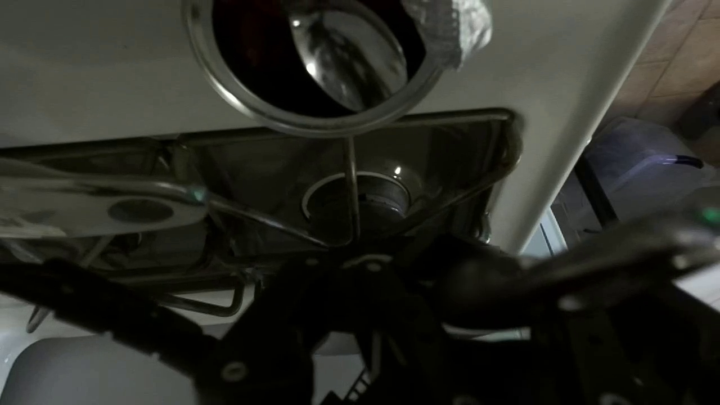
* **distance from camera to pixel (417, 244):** 0.142 meters
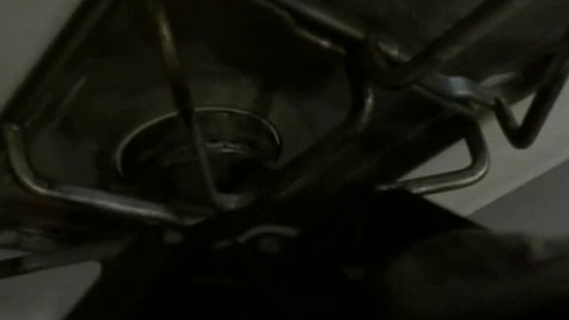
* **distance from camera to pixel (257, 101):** 0.305 meters
